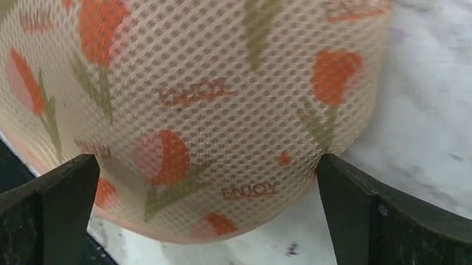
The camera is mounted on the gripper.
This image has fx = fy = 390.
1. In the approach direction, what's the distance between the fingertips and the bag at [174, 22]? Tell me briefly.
Estimated 0.6 inches.
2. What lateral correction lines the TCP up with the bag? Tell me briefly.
0.3 inches to the left, approximately.
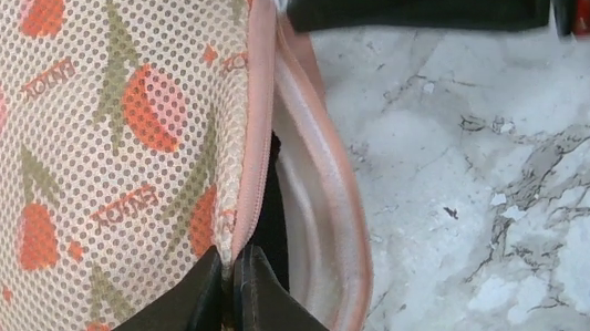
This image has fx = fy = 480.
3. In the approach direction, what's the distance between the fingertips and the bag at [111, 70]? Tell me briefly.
Estimated 2.1 inches.
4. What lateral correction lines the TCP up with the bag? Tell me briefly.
1.6 inches to the left, approximately.
